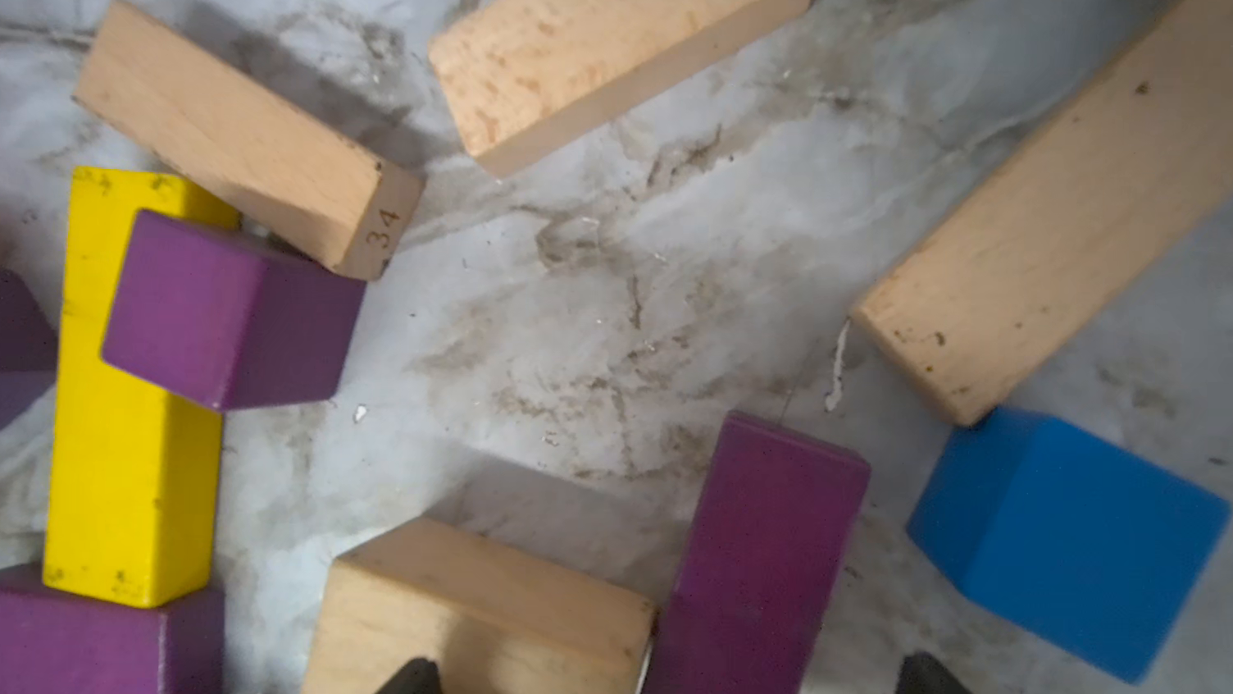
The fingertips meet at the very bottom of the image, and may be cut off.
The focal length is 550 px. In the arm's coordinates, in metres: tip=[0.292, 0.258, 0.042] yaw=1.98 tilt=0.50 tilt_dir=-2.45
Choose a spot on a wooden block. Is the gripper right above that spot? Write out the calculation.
Wooden block: at (484, 650)
Spot straight below the gripper: (684, 653)
Offset right in the picture ≈ -0.034 m
Offset up in the picture ≈ 0.005 m
Picture right, in the arm's axes = (cos(yaw), sin(yaw)) = (cos(1.98), sin(1.98)) = (-0.398, 0.917)
Picture up, in the arm's axes = (-sin(yaw), cos(yaw)) = (-0.917, -0.398)
Move = offset right × picture right + offset up × picture up = -0.034 × (-0.398, 0.917) + 0.005 × (-0.917, -0.398) = (0.009, -0.033) m
New position = tip + move = (0.292, 0.258) + (0.009, -0.033) = (0.301, 0.225) m
Distance to move = √(0.009² + (-0.033)²) = 0.034 m
Lined up (within 0.02 m)? 0.034 ≥ 0.02, so no
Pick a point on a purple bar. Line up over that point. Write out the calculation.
Purple bar: at (757, 583)
Spot straight below the gripper: (684, 653)
Offset right in the picture ≈ 0.014 m
Offset up in the picture ≈ 0.014 m
Picture right, in the arm's axes = (cos(yaw), sin(yaw)) = (cos(1.98), sin(1.98)) = (-0.398, 0.917)
Picture up, in the arm's axes = (-sin(yaw), cos(yaw)) = (-0.917, -0.398)
Move = offset right × picture right + offset up × picture up = 0.014 × (-0.398, 0.917) + 0.014 × (-0.917, -0.398) = (-0.018, 0.007) m
New position = tip + move = (0.292, 0.258) + (-0.018, 0.007) = (0.274, 0.265) m
Distance to move = √((-0.018)² + 0.007²) = 0.019 m
Already lined up (within 0.02 m)? 0.019 < 0.02, so yes
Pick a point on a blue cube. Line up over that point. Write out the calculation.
Blue cube: at (1071, 540)
Spot straight below the gripper: (684, 653)
Offset right in the picture ≈ 0.061 m
Offset up in the picture ≈ 0.027 m
Picture right, in the arm's axes = (cos(yaw), sin(yaw)) = (cos(1.98), sin(1.98)) = (-0.398, 0.917)
Picture up, in the arm's axes = (-sin(yaw), cos(yaw)) = (-0.917, -0.398)
Move = offset right × picture right + offset up × picture up = 0.061 × (-0.398, 0.917) + 0.027 × (-0.917, -0.398) = (-0.049, 0.045) m
New position = tip + move = (0.292, 0.258) + (-0.049, 0.045) = (0.243, 0.303) m
Distance to move = √((-0.049)² + 0.045²) = 0.067 m
Already lined up (within 0.02 m)? 0.067 ≥ 0.02, so no
